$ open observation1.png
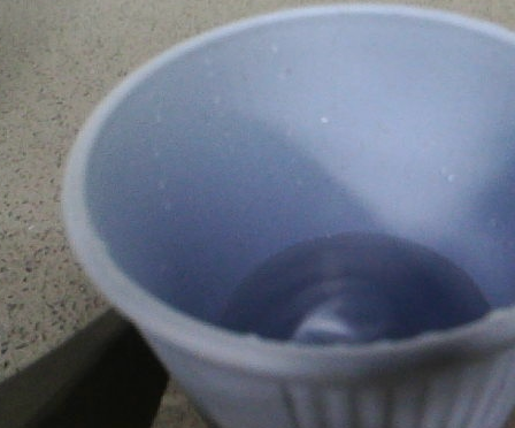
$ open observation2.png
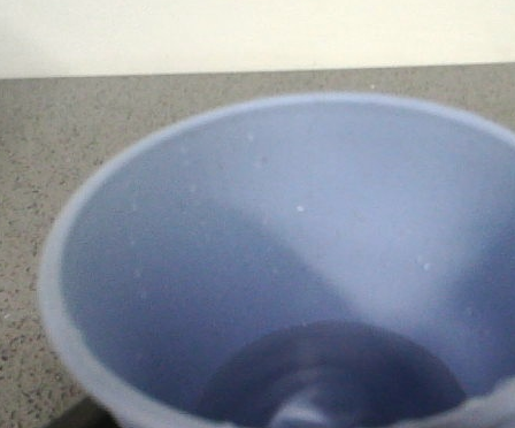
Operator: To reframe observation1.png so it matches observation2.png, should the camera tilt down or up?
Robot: Up
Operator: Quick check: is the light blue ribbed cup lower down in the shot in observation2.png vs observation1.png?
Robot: Yes
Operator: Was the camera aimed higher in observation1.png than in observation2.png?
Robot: No
